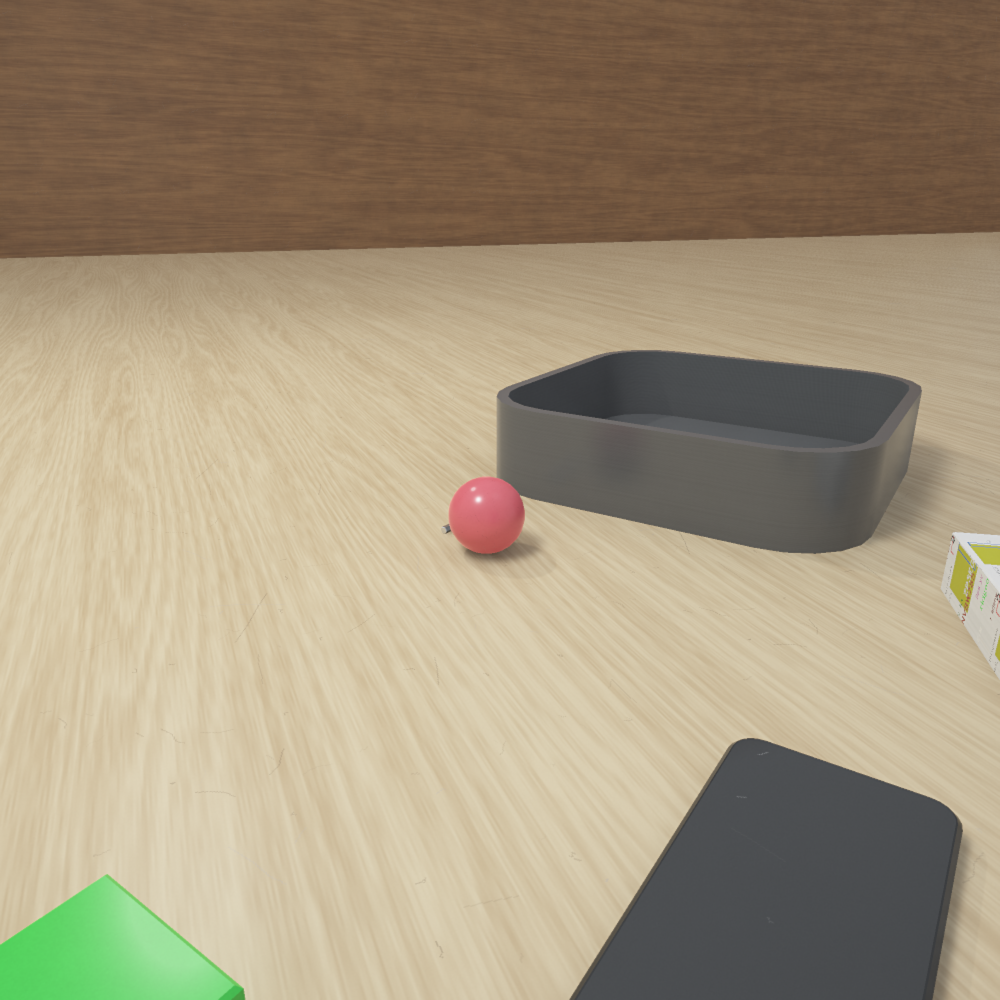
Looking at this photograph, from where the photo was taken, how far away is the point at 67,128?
7.564 feet

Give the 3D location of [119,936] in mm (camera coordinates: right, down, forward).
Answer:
(-76, 87, 164)

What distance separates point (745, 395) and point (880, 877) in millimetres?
470

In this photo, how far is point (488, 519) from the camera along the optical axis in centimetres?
40.4

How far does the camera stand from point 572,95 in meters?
2.842

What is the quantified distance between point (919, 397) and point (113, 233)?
2486 millimetres

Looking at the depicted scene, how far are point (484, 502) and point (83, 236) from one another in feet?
8.095

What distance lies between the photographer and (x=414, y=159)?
2703 mm

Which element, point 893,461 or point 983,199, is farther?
point 983,199

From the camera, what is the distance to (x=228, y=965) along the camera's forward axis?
0.199 metres

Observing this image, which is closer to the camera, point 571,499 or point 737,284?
point 571,499

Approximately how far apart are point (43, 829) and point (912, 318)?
1286 millimetres

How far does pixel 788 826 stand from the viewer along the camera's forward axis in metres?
0.232

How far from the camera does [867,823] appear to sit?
233 millimetres

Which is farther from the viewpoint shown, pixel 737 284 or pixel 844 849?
pixel 737 284

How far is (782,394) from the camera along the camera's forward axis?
2.045 feet

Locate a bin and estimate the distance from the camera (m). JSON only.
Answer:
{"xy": [707, 467], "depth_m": 0.434}

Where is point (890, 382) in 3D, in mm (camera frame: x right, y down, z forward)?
(273, -82, 571)
